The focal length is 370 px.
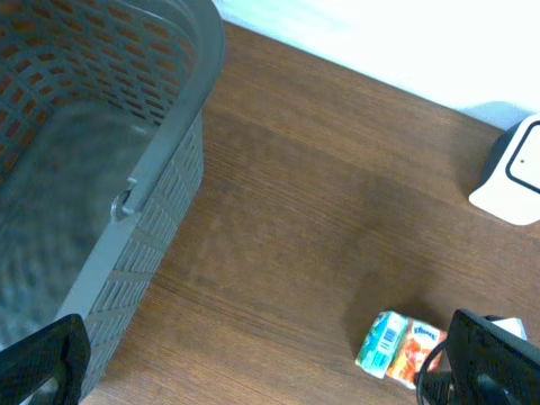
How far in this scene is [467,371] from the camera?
8.3 cm

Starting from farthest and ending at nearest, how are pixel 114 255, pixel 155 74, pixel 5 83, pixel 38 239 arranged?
pixel 38 239 > pixel 5 83 > pixel 155 74 > pixel 114 255

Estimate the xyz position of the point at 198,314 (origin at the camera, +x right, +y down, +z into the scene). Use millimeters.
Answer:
(-94, 148, 481)

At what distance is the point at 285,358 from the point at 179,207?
23.6cm

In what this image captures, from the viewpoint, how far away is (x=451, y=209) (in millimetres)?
531

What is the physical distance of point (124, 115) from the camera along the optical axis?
1.689 ft

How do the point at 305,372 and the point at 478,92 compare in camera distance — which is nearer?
the point at 305,372

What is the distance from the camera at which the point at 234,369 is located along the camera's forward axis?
465 millimetres

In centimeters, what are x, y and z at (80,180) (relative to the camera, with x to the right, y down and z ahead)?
(-25.8, -3.0, 49.6)

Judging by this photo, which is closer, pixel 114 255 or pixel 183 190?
pixel 114 255

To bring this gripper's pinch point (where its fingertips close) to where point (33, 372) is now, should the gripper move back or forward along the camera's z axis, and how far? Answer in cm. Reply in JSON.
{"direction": "back", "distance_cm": 1.9}

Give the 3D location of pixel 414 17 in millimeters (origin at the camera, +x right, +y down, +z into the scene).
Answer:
(184, -236, 461)

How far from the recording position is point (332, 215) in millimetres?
523

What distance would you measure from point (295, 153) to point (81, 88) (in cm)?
30.8

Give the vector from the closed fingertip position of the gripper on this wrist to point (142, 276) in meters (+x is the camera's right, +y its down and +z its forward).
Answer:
(-0.139, 0.046, 0.302)

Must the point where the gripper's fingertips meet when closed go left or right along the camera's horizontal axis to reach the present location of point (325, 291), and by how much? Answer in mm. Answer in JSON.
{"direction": "right", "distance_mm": 76}

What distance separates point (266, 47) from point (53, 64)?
1.014 ft

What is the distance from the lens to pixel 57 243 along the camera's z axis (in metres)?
0.475

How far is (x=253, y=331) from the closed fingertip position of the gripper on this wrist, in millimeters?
406

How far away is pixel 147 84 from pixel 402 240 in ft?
1.279

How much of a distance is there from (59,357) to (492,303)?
1.821ft

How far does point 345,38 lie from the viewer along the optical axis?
1.779 ft

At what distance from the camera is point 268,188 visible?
530 millimetres

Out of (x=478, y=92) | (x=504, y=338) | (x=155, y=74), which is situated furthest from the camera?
(x=478, y=92)

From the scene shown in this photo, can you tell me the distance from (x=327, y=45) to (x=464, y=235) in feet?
1.157

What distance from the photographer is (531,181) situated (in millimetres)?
474
